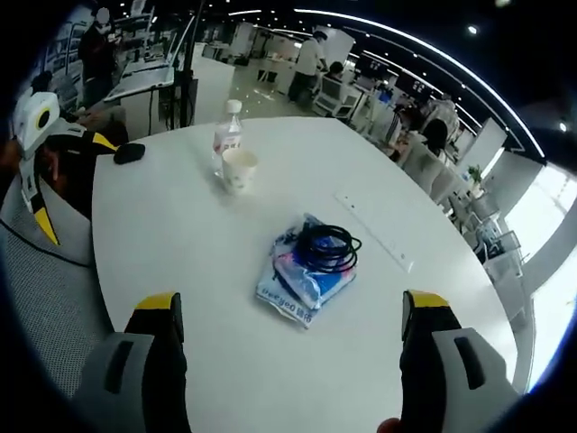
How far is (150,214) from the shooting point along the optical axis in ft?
0.96

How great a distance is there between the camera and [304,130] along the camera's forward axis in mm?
741

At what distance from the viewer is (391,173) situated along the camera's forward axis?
2.507 feet

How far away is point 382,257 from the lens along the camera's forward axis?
40.9 cm

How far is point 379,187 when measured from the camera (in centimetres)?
62.8

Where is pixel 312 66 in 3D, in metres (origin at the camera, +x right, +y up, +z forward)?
(0.363, 2.445, 2.488)

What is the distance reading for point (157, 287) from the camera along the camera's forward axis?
22.1cm

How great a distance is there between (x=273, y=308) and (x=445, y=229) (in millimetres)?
814

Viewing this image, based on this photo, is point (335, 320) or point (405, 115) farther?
point (405, 115)

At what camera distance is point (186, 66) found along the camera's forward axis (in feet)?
1.67

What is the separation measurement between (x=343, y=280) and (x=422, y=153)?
1.27 metres

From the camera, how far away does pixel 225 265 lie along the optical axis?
288 mm

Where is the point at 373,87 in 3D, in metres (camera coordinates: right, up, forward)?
(1.442, 2.162, 2.563)

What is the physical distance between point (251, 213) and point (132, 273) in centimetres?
25.8

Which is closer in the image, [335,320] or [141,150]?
[335,320]

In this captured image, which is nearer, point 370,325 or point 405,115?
point 370,325

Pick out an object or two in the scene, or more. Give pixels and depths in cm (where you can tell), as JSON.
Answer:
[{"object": "paper cup", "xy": [239, 169], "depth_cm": 33.0}, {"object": "black coiled cable", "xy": [326, 245]}, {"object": "plastic bottle", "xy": [227, 135], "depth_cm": 33.5}, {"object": "white table", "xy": [180, 262], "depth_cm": 26.3}, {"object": "blue packet", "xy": [302, 275], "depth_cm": 27.3}]

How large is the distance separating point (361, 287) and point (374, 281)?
0.04 meters
